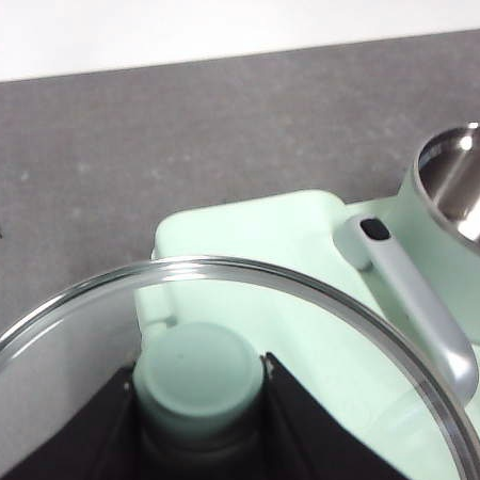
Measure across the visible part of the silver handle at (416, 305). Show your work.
True size ≈ 13.3 cm
Opposite edges: (347, 220), (477, 380)
Size in the image = sqrt((477 - 347)^2 + (380 - 220)^2) = 206 px
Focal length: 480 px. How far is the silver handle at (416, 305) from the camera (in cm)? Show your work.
Distance from the camera = focal length * true size / size in the image = 480 * 13.3 / 206 = 31.0 cm
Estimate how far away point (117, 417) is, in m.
0.09
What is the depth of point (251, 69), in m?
0.71
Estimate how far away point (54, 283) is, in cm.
45.1
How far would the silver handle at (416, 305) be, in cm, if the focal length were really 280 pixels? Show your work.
Distance from the camera = focal length * true size / size in the image = 280 * 13.3 / 206 = 18.1 cm
